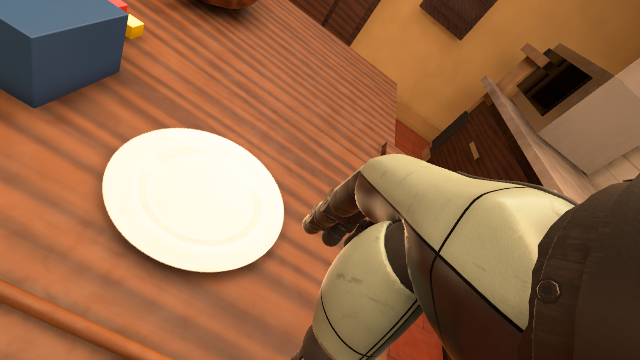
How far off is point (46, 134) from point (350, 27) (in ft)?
10.121

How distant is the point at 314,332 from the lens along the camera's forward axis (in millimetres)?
101

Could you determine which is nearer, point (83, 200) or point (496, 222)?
point (496, 222)

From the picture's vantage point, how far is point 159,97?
55.3 centimetres

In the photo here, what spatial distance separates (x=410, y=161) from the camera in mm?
117

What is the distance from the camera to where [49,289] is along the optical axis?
30.8cm

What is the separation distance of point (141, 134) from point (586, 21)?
373.0 cm

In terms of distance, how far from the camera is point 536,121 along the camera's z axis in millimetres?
2171

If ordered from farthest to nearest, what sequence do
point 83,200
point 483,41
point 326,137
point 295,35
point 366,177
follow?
point 483,41, point 295,35, point 326,137, point 83,200, point 366,177

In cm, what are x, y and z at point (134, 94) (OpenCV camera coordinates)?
(-31.8, -14.6, 52.6)

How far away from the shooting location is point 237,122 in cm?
62.8

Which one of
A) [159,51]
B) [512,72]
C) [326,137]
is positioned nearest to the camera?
[159,51]

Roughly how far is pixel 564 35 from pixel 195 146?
3.607 m

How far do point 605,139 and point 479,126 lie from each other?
80.9cm

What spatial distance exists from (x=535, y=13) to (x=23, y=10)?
11.732 ft

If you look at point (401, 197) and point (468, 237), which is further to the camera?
point (401, 197)

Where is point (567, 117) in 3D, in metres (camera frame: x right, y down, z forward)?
(1.612, -0.407, 2.001)

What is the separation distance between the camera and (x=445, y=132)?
3.060m

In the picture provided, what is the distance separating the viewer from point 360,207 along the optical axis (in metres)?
0.125

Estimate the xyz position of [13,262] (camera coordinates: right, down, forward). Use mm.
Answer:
(-305, 82, 306)

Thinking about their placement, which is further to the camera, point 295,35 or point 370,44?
point 370,44

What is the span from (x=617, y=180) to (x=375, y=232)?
9.081ft

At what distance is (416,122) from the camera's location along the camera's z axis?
358.4 centimetres
